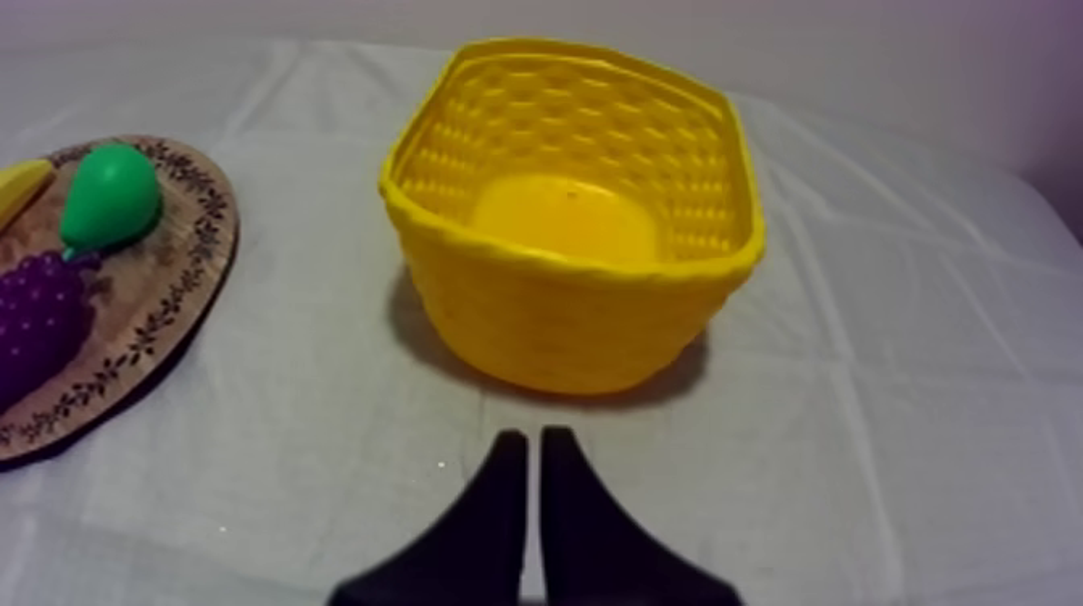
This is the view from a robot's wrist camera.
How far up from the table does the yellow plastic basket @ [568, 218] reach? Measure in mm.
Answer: 105 millimeters.
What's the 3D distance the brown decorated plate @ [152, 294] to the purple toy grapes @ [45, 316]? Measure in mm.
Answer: 73 millimeters.
